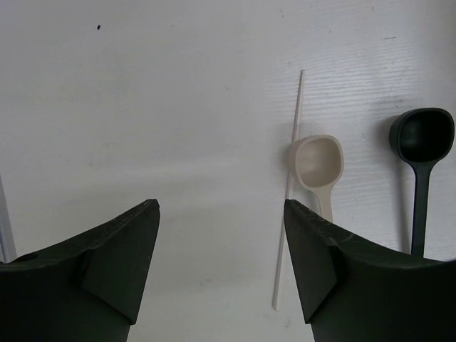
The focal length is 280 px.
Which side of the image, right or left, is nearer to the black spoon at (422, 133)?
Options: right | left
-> right
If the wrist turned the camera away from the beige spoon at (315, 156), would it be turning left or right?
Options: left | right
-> left
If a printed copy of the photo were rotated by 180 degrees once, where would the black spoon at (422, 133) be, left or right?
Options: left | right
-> left
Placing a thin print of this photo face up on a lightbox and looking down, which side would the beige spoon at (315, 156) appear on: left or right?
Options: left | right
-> right
